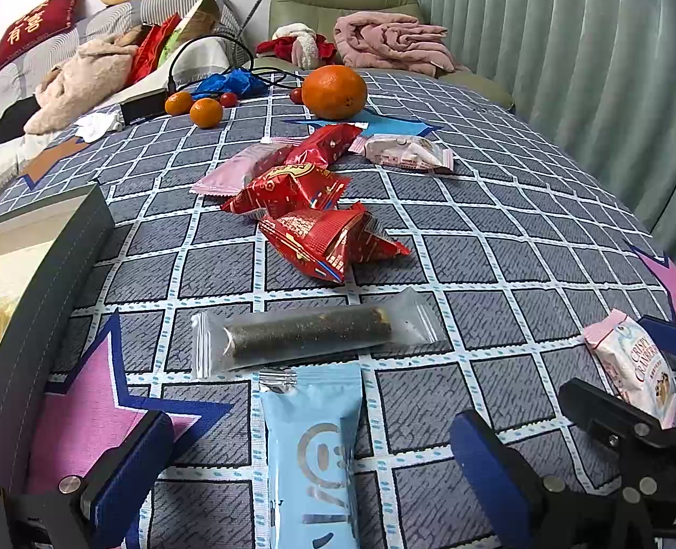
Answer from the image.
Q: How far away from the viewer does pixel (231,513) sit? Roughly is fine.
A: Approximately 78 mm.
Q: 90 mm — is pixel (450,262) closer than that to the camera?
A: nope
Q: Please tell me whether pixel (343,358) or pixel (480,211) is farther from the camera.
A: Probably pixel (480,211).
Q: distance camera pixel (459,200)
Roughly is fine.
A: Approximately 220 mm.
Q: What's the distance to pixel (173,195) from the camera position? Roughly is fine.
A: Depth: 203 mm.
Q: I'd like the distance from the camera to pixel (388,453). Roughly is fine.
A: That's 98 mm.
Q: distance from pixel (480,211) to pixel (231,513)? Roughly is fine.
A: They're about 219 mm apart.
